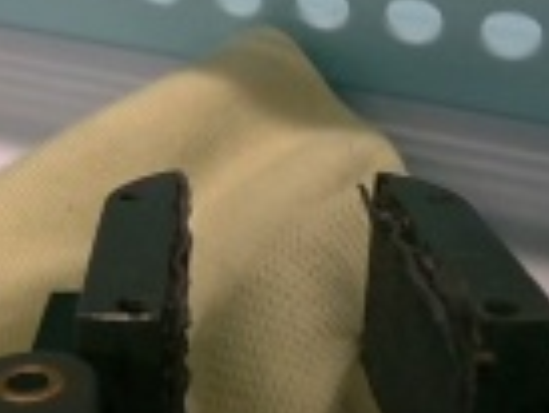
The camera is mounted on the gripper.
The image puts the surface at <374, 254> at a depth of 3.7in.
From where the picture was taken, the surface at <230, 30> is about 6.1in away.
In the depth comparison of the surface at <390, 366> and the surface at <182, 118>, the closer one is the surface at <390, 366>.
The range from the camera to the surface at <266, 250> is 3.9in.
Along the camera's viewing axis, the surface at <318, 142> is 4.5in out.
